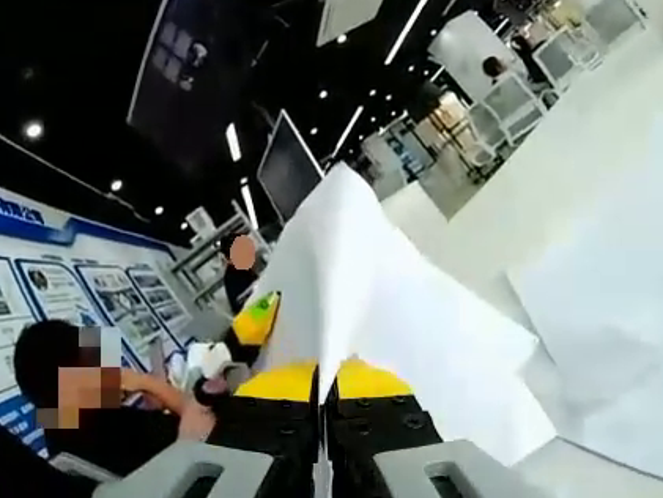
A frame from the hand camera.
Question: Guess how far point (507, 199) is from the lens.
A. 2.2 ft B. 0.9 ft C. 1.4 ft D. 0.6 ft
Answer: C

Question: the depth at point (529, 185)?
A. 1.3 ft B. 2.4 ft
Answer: A

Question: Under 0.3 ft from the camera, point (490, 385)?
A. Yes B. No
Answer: B

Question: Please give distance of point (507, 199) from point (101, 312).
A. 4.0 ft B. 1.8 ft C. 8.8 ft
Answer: C

